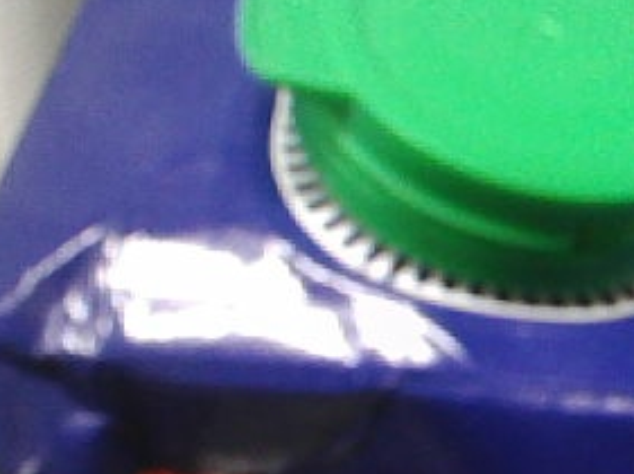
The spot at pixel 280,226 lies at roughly 6.3cm from the camera.
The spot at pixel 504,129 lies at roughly 5.8cm from the camera.
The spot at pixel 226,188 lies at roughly 6.6cm from the camera.
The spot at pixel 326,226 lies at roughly 6.3cm from the camera.
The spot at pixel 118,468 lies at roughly 6.3cm from the camera.
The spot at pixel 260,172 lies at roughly 6.7cm from the camera.
